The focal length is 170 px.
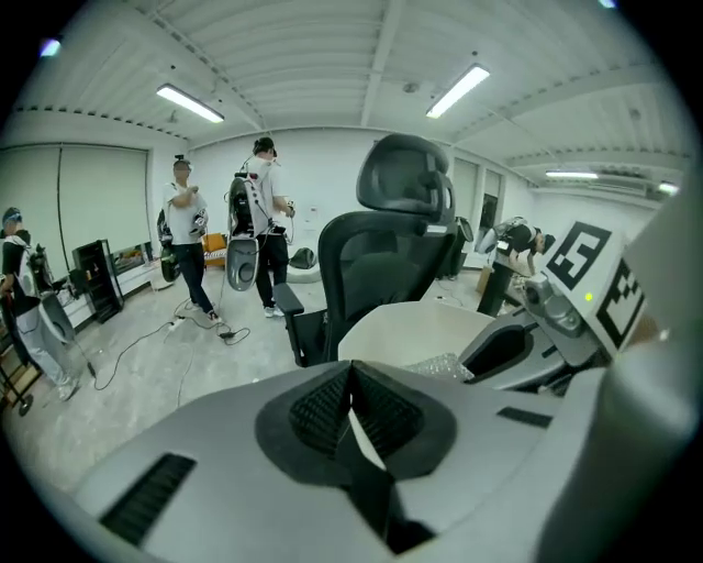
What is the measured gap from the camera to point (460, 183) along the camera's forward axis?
3.027m

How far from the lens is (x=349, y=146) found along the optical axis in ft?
8.706

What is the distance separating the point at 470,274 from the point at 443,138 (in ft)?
9.661

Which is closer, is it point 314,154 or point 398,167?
point 398,167

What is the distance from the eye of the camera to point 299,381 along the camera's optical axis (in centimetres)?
7.5

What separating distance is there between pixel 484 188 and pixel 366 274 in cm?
475.1

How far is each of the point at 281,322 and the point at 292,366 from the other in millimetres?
545

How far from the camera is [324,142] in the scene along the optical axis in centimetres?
258.0

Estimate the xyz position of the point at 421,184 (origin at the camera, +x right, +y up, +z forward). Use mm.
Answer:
(164, 225, 340)

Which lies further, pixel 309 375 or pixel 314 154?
pixel 314 154

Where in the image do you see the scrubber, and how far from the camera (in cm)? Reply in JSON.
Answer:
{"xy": [445, 366], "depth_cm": 12.6}

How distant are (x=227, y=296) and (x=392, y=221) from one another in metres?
2.338

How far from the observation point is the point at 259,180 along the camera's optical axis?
1064mm

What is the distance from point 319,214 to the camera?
3.024m

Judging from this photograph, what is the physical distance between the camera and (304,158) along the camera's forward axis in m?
2.665

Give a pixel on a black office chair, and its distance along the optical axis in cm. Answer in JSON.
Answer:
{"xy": [395, 243], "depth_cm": 38.3}

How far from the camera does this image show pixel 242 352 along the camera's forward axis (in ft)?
3.813

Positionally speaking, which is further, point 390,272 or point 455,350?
point 390,272

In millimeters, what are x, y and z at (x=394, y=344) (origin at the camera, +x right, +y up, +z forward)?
(77, -114, 276)
